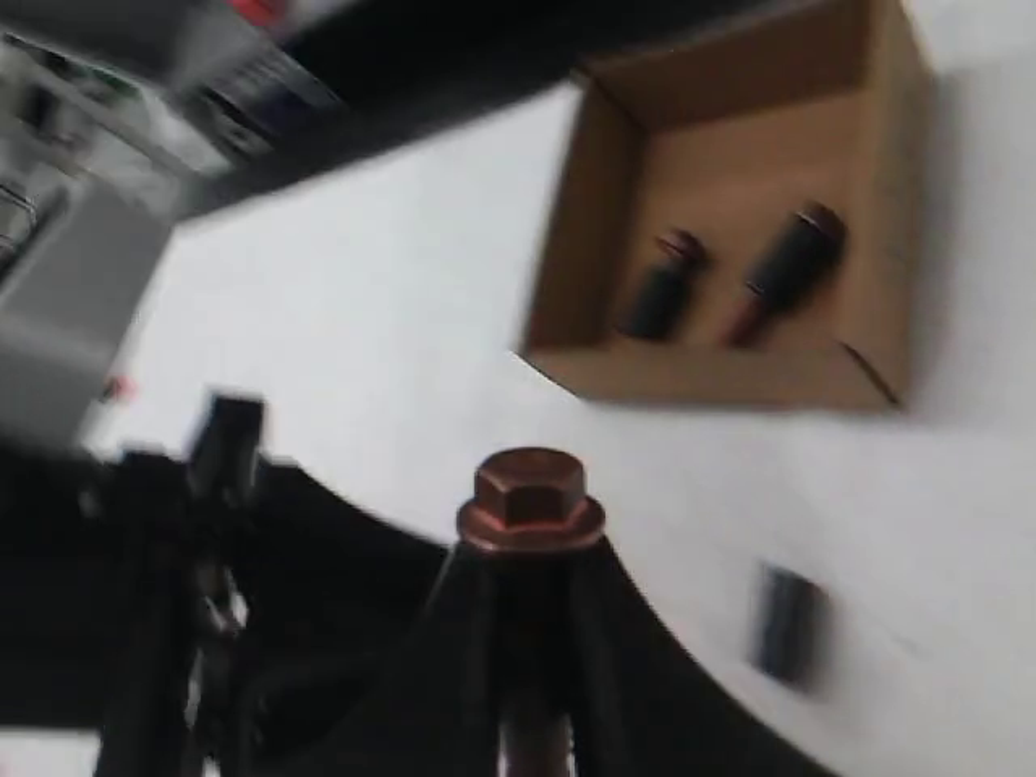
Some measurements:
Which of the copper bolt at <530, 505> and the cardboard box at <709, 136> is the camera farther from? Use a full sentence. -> From the camera's viewpoint, the farther of the copper bolt at <530, 505> and the cardboard box at <709, 136> is the cardboard box.
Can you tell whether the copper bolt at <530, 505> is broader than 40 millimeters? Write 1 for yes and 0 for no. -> 0
